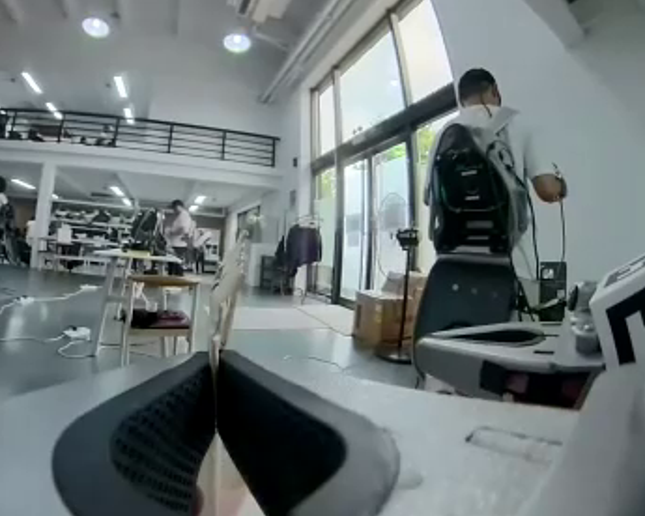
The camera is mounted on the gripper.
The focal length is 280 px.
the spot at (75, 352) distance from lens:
1435 millimetres
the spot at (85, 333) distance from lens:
1710 millimetres
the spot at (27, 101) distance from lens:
3475 millimetres
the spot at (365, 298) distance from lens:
3015 millimetres
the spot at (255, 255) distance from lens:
6396 millimetres
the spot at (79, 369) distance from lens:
1263 millimetres
